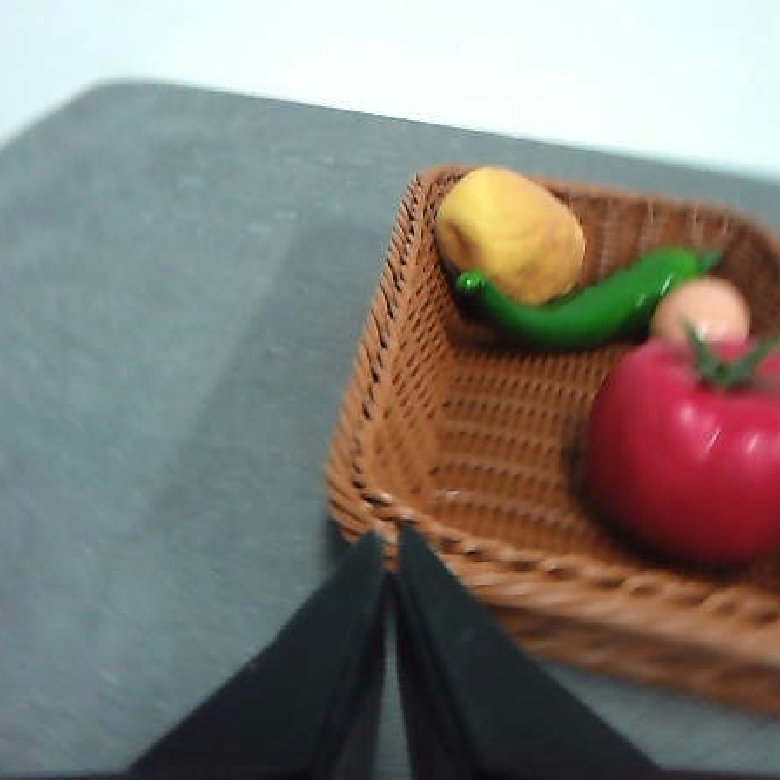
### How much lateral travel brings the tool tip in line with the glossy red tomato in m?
Right 0.097 m.

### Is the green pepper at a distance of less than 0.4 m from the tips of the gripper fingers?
Yep.

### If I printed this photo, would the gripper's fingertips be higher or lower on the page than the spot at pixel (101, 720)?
Higher.

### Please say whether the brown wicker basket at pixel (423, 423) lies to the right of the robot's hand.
Yep.

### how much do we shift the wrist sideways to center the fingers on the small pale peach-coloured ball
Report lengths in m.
Right 0.142 m.

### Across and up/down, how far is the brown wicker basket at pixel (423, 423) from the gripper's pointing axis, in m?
Right 0.012 m / down 0.058 m.

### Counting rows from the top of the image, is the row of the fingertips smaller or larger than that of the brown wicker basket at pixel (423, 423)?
Larger.

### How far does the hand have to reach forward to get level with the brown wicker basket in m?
0.173 m.

